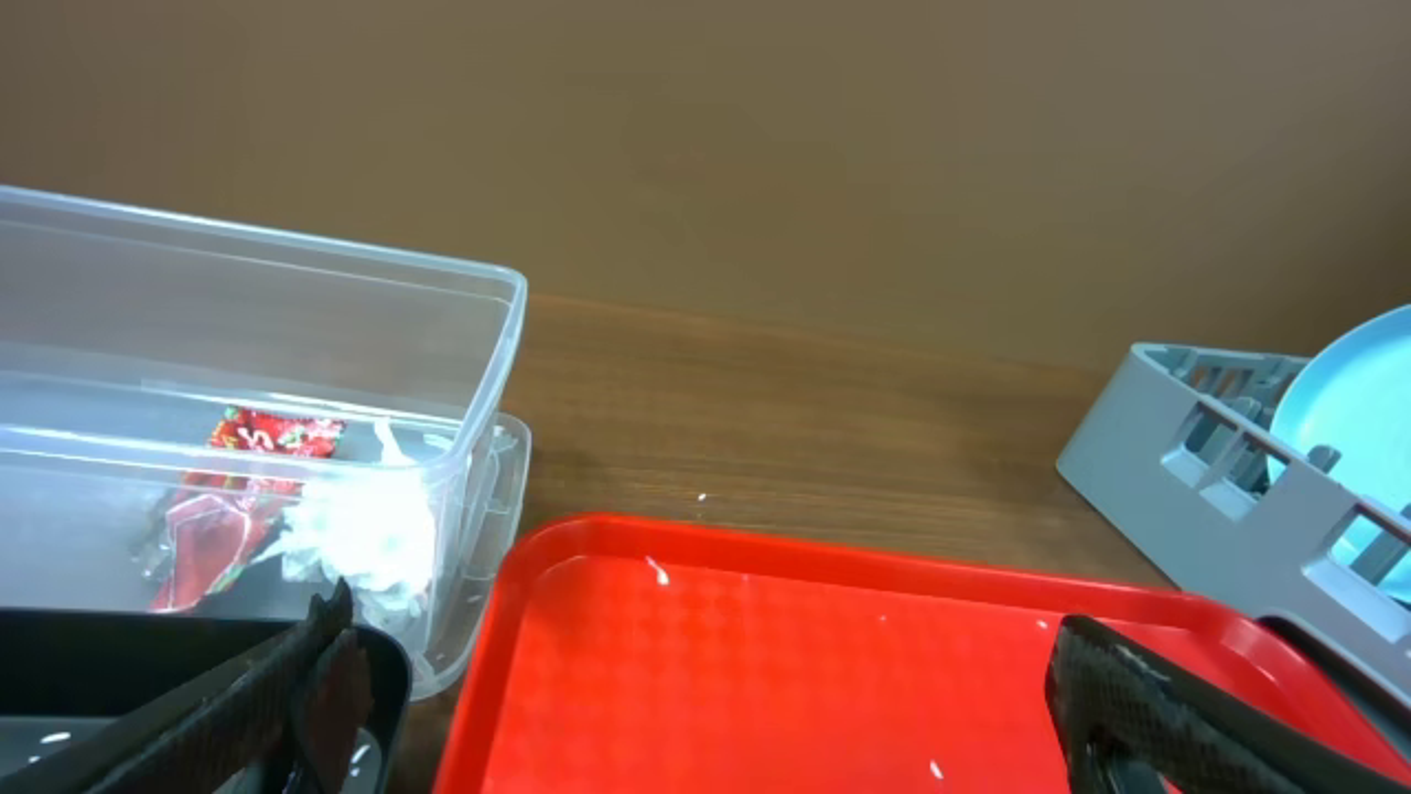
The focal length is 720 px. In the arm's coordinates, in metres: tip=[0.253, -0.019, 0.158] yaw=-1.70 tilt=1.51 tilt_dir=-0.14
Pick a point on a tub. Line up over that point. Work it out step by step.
Tub: pixel (453, 356)
Spot straight below the gripper: below the picture
Error right in the picture ≈ -0.112 m
Error up in the picture ≈ 0.275 m
Picture right, in the arm's axes = (cos(yaw), sin(yaw)) = (cos(-1.70), sin(-1.70)) = (-0.129, -0.992)
Picture up, in the arm's axes = (-sin(yaw), cos(yaw)) = (0.992, -0.129)
Move = error right * picture right + error up * picture up = -0.112 * (-0.129, -0.992) + 0.275 * (0.992, -0.129) = (0.287, 0.076) m
Target = tip + move = (0.253, -0.019) + (0.287, 0.076) = (0.540, 0.057) m
Distance to move = sqrt(0.287^2 + 0.076^2) = 0.297 m
Lined up to begin with (within 0.02 m)? 0.297 >= 0.02, so no
